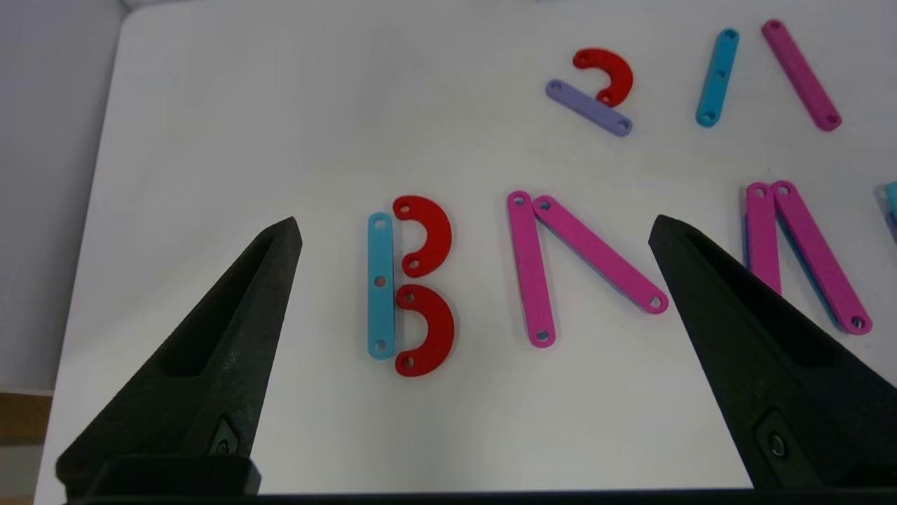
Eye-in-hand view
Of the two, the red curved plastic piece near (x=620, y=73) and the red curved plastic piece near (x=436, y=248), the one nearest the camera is the red curved plastic piece near (x=436, y=248).
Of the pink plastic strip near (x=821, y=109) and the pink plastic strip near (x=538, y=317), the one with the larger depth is the pink plastic strip near (x=821, y=109).
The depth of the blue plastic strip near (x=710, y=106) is 40.4 centimetres.
